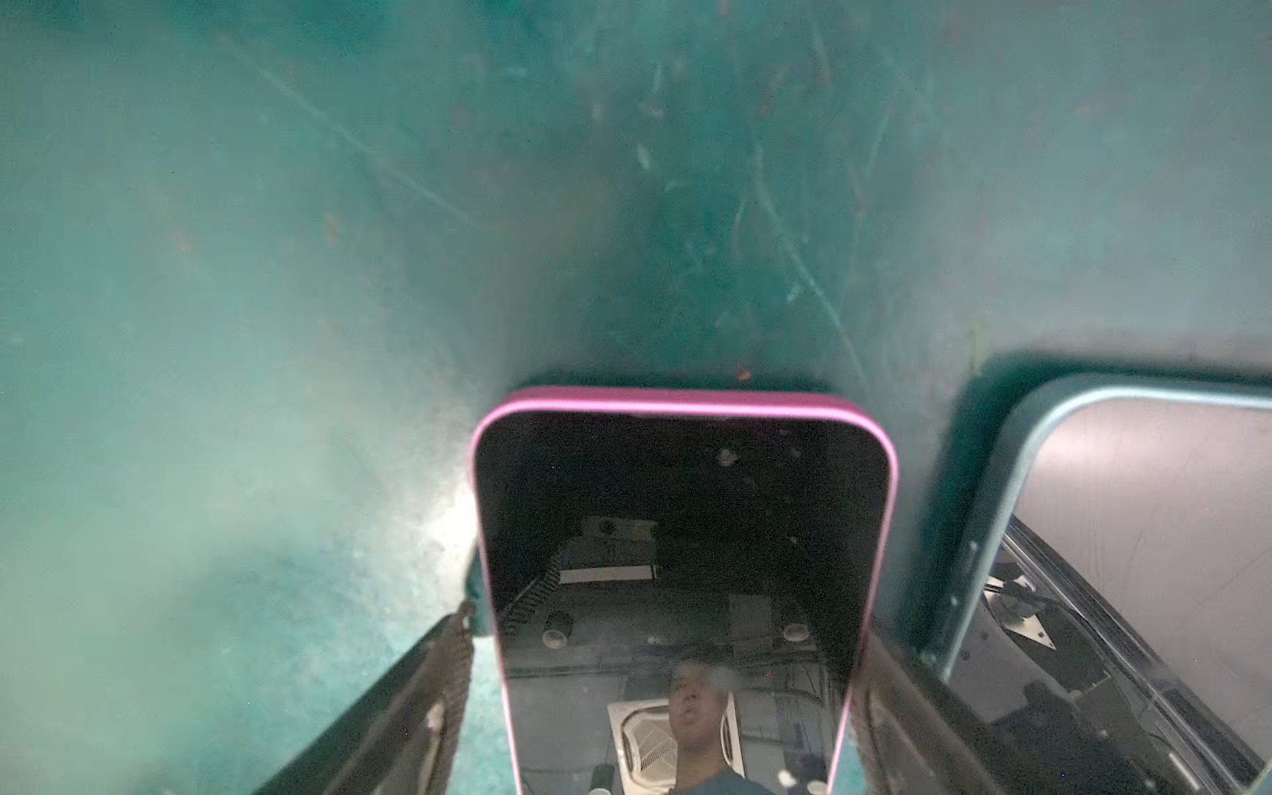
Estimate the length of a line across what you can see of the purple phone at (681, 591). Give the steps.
True span ≈ 7.3 cm
Edges: (488, 591), (873, 591)
Span in pixels = 873 - 488 = 385 px
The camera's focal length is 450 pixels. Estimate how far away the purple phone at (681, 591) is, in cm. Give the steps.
Depth = focal length * true span / span in pixels = 450 * 7.3 / 385 = 8.5 cm
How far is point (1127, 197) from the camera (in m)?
0.071
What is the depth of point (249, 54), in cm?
7.0
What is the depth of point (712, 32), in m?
0.067
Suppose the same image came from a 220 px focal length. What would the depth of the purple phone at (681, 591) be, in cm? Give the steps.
Depth = focal length * true span / span in pixels = 220 * 7.3 / 385 = 4.2 cm
